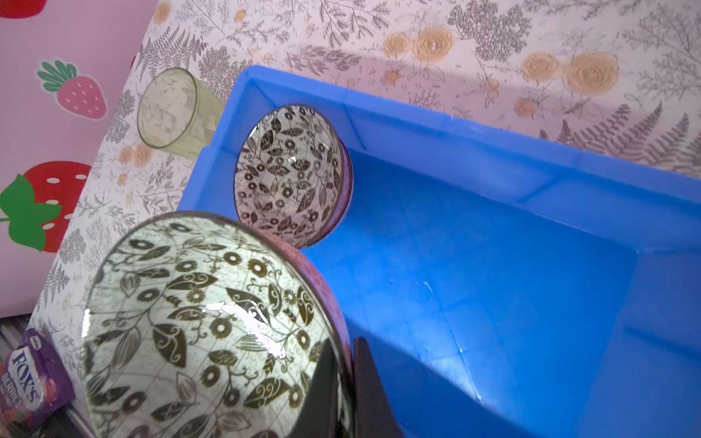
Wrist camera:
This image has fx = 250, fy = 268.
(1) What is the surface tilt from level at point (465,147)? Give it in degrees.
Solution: 88°
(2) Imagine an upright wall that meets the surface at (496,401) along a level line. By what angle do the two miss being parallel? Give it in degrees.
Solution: 89°
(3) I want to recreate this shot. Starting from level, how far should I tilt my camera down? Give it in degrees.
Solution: 72°
